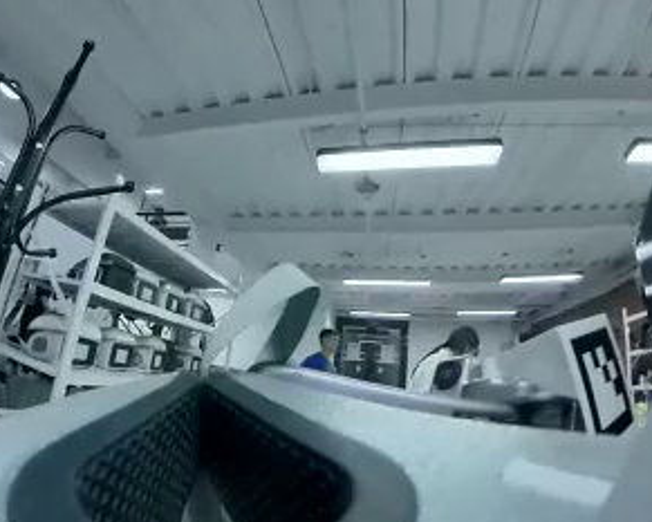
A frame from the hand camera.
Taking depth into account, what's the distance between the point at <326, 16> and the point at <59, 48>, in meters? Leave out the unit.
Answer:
1.73
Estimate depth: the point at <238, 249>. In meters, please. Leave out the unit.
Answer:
4.34
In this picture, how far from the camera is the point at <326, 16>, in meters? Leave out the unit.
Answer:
1.55
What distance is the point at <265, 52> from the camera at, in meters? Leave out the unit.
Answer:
1.75
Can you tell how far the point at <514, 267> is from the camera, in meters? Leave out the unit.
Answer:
4.71
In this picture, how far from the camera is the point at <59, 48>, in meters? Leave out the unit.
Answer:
1.44
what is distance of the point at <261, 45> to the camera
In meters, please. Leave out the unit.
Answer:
1.70
